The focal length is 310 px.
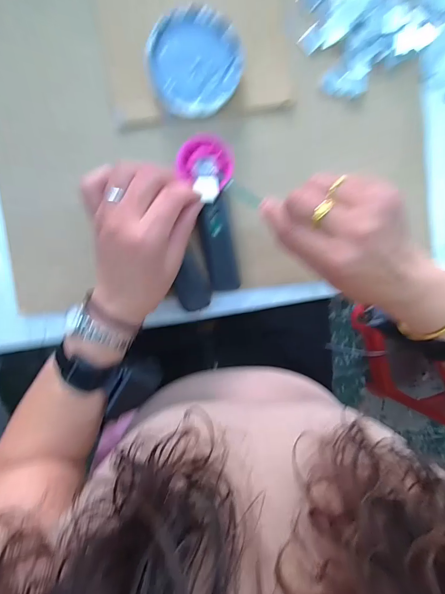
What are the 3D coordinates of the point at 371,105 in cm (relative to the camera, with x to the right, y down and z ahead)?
(17.7, -22.8, 36.4)

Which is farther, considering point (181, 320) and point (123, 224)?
point (181, 320)

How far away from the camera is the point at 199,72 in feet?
1.116

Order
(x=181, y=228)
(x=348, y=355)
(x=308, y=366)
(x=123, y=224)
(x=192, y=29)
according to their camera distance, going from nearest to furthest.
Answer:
1. (x=123, y=224)
2. (x=181, y=228)
3. (x=192, y=29)
4. (x=308, y=366)
5. (x=348, y=355)

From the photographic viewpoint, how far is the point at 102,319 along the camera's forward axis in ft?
0.932

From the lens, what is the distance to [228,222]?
33.8 cm

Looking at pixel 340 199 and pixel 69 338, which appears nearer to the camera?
pixel 340 199

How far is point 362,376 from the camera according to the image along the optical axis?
1170mm

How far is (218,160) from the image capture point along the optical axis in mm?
316

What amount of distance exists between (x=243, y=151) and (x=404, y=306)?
0.246 m

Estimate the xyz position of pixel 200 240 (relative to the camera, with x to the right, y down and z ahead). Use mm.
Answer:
(-24, -62, 344)

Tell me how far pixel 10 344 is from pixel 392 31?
0.574 meters

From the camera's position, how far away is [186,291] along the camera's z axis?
362mm

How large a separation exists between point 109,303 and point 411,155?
1.270 feet

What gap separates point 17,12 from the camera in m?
0.320

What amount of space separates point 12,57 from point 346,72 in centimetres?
36.0

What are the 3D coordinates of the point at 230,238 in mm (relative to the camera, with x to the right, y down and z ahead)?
(9, -65, 345)

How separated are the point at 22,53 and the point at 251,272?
0.328m

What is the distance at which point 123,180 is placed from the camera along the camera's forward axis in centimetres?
25.9

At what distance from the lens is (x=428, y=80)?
14.83 inches

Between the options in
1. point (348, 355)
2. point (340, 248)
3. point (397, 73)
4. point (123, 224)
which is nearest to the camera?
point (340, 248)

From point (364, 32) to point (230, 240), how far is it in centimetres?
28.8

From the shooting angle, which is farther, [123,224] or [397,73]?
[397,73]
